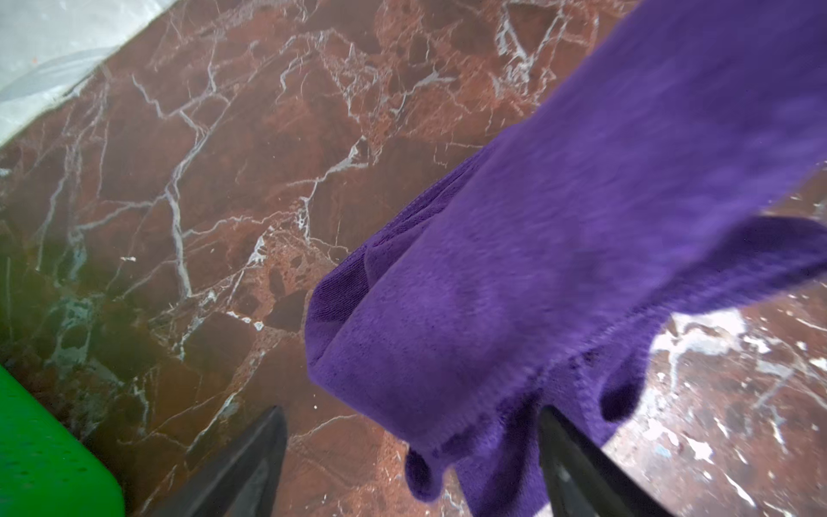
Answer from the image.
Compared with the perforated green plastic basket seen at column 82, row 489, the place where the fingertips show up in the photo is higher.
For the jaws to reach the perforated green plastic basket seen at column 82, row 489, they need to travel 17.7 centimetres left, 8.7 centimetres down and 2.8 centimetres forward.
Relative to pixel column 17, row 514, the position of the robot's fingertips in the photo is higher.
